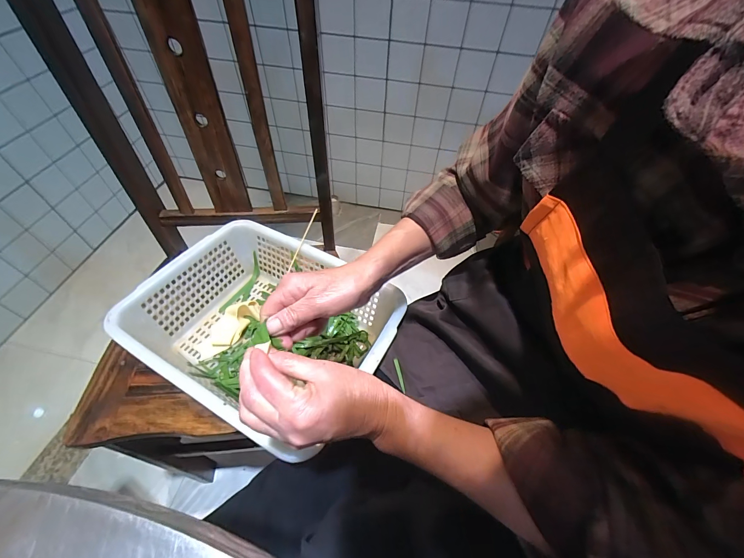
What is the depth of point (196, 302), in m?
0.428
